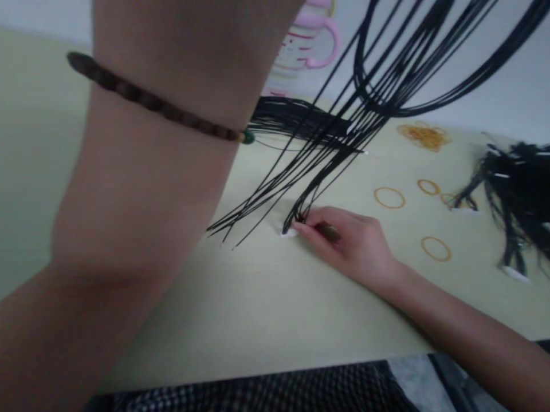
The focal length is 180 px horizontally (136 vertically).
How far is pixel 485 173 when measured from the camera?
1.266 feet

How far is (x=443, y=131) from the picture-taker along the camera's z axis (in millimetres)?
482

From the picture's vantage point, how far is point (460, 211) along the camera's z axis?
0.30 m

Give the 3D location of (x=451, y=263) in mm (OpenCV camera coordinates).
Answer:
(234, 101, 235)

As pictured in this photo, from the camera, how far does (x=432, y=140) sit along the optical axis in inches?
17.04

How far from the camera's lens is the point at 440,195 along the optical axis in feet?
1.03

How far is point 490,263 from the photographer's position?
24.4 cm

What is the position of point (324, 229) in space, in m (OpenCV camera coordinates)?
(0.053, 0.034, 0.195)

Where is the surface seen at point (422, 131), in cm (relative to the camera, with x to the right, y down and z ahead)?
(36.7, -24.7, 44.1)

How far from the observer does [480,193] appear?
34.0 cm

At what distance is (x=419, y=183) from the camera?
32.1cm

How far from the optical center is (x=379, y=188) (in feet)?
0.95
